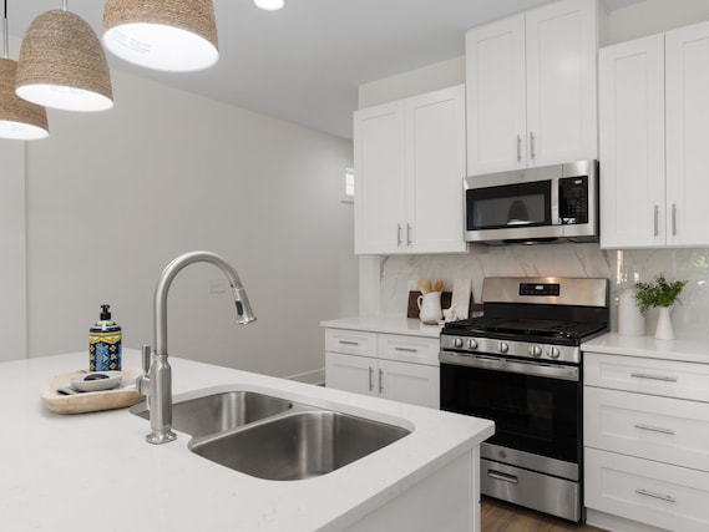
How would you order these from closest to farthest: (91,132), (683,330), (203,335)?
1. (683,330)
2. (91,132)
3. (203,335)

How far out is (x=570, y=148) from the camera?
2616mm

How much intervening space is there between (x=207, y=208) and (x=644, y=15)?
3.37m

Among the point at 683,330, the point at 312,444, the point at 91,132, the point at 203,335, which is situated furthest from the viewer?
the point at 203,335

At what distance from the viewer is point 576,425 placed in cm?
231

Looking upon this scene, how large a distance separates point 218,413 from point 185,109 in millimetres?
3184

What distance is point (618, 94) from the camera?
2.47 m

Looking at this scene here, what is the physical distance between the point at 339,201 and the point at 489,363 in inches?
134

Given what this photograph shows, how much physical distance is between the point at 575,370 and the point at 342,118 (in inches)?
135

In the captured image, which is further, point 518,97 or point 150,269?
point 150,269

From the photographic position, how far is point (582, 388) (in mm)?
2337

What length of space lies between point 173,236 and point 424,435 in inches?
132

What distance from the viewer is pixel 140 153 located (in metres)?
3.80

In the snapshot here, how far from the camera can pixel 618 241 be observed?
2.48 metres

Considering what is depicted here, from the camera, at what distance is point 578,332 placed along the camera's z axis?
7.96 feet

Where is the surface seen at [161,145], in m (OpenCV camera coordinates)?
(-1.53, -0.96, 3.94)

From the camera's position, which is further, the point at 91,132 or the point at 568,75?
the point at 91,132

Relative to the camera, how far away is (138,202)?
150 inches

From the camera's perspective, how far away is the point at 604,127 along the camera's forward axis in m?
2.51

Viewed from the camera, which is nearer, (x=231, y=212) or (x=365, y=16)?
(x=365, y=16)

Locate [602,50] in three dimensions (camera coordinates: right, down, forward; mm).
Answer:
(1260, -1095, 2518)

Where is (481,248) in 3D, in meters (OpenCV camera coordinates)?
(0.81, -0.11, 3.16)

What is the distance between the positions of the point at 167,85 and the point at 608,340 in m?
3.61
